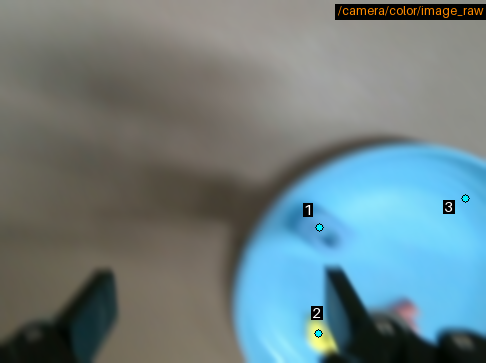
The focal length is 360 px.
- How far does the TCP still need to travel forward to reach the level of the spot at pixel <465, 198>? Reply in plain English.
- Close to 6 cm.
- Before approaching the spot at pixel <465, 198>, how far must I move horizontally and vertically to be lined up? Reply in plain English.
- Go 15 cm to the right and 2 cm up.
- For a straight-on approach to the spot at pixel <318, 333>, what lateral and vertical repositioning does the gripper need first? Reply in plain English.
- 6 cm to the right and 7 cm down, roughly.
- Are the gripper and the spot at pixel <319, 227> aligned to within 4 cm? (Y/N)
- N
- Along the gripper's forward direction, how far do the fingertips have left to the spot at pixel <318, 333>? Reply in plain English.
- Looks like 6 cm.
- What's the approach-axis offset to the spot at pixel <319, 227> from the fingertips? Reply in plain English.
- It's 6 cm.
